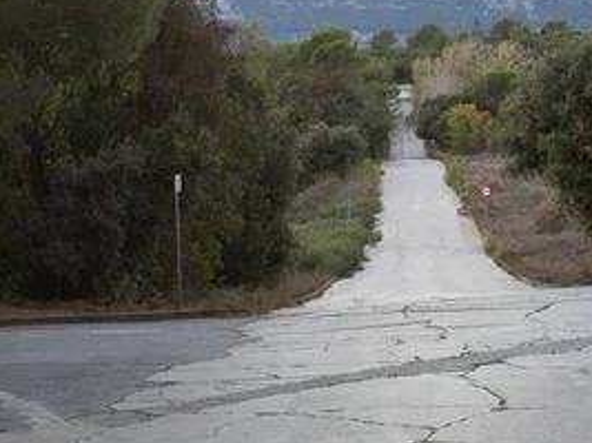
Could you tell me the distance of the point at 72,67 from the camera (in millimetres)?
26537

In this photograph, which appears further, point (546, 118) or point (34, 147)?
point (546, 118)

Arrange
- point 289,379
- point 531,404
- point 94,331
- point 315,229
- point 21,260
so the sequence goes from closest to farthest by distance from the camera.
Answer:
point 531,404, point 289,379, point 94,331, point 21,260, point 315,229

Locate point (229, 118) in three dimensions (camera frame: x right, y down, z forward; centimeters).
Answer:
(-167, -258, 3481)

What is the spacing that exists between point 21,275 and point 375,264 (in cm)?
2937

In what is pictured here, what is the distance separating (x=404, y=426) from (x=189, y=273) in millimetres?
22005

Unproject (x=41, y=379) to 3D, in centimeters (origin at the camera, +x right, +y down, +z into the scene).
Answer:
(-280, 174, 1538)

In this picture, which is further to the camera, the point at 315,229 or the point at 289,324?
the point at 315,229

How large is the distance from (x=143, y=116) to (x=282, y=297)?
5428mm

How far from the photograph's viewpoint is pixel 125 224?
30.2 metres

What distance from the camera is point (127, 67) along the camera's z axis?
3158 centimetres

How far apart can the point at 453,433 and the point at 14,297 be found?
60.7ft

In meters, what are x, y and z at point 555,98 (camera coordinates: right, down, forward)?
(8.01, -3.80, 42.81)

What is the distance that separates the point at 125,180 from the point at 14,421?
18.0 m

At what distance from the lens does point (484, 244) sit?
63.1 m

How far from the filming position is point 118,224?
29.6m

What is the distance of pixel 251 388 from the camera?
555 inches

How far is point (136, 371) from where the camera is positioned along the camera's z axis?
15.9 metres

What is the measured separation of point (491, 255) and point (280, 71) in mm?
22250

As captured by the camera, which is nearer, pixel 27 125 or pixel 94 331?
pixel 94 331

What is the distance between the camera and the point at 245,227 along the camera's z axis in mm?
38295

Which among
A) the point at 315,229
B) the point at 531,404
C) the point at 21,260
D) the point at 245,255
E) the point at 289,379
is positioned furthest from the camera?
the point at 315,229

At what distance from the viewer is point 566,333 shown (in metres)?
18.5
